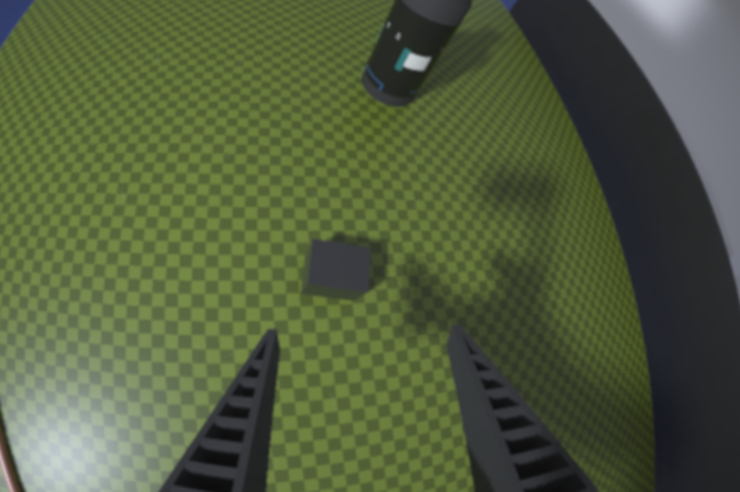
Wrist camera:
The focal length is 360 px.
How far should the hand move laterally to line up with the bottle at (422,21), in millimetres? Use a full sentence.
Measured sideways from the fingers, the position of the bottle at (422,21) is 62mm to the right.
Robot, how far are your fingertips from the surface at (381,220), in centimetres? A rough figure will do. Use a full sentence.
The surface at (381,220) sits 20cm from the gripper's fingertips.
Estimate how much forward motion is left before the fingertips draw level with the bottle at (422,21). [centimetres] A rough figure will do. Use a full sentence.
Ignoring sideways offset, the bottle at (422,21) is ahead of the fingertips along the gripper's pointing direction by 24cm.
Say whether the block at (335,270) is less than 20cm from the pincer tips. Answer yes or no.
yes
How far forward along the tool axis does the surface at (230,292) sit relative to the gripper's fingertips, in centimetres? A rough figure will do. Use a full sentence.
The axial distance from the jaws to the surface at (230,292) is 11cm.
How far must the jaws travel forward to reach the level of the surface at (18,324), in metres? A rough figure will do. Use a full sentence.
For the fingertips to be even with the surface at (18,324), the arm must advance 0.04m.
